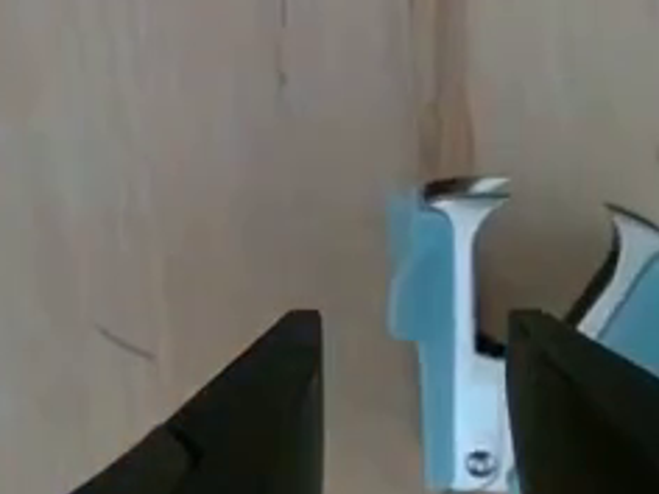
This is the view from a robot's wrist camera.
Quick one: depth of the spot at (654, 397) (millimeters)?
Maybe 82 millimeters.

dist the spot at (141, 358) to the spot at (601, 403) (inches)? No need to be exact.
I'd say 4 inches.

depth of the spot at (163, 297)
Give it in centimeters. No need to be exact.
Around 16 centimeters.

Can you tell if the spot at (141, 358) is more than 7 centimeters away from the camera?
yes

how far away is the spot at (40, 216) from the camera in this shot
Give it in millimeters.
Estimated at 161 millimeters.

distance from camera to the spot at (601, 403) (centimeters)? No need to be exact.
The depth is 8 centimeters.

